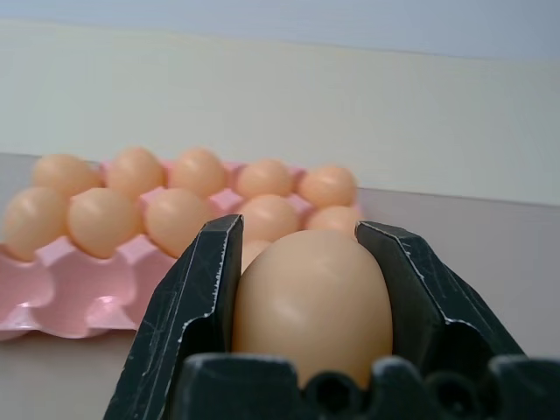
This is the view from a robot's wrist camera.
The point at 57,230 has a depth from the camera of twenty centimetres.
Seen from the camera, of the point at 192,206 and the point at 314,182 the further one is the point at 314,182.
The depth of the flat pink moulded egg carton near 52,298 is eighteen centimetres.
The distance between the lens and the point at 358,238 is ten centimetres.
The point at 239,208 appears at a camera distance of twenty-two centimetres.
Along the camera's viewing axis, the point at 324,280 is seven centimetres out.
Seen from the camera, the point at 443,269 lies at a depth of seven centimetres.
The distance from the point at 324,280 to the flat pink moulded egg carton near 52,298 is sixteen centimetres.
